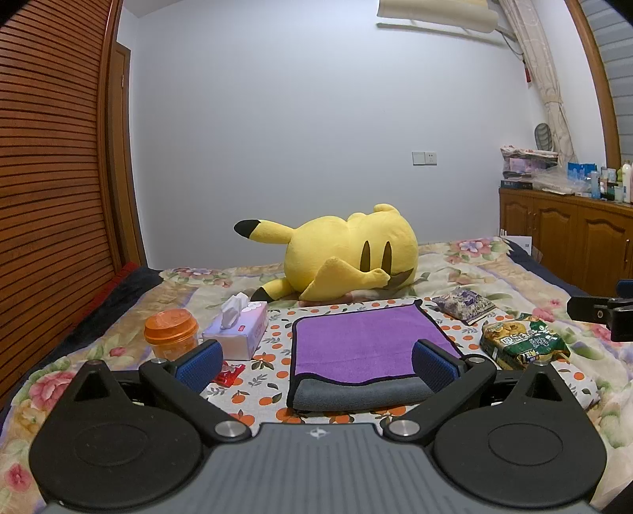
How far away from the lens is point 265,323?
633 mm

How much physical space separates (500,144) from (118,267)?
2369 millimetres

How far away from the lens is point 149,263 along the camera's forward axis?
75.33 inches

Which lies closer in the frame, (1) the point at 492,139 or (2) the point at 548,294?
(2) the point at 548,294

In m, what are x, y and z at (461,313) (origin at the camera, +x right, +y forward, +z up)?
(0.305, 0.579, -0.084)

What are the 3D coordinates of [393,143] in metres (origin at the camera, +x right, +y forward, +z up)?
(0.473, 1.719, 0.839)

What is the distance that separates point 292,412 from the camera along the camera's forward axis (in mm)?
378

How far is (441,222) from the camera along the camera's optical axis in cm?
187.2

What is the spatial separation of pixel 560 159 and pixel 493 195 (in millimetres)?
605

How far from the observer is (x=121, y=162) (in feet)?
5.05

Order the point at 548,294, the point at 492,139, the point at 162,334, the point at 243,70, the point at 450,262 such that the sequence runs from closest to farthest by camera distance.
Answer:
1. the point at 162,334
2. the point at 548,294
3. the point at 450,262
4. the point at 243,70
5. the point at 492,139

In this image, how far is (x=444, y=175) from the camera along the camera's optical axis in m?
1.78

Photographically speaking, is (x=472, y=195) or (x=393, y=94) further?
(x=472, y=195)

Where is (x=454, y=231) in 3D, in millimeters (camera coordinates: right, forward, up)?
(942, 1890, 300)

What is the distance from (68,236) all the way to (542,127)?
2715 mm

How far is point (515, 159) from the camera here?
5.104ft

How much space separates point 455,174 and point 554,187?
2.345 ft

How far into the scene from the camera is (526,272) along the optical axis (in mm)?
839

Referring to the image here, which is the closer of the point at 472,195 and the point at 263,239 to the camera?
the point at 263,239

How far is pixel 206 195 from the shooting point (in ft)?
5.86

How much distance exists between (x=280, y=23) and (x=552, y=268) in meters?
2.33

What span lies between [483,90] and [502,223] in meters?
1.00

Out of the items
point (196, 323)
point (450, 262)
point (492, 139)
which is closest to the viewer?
point (196, 323)
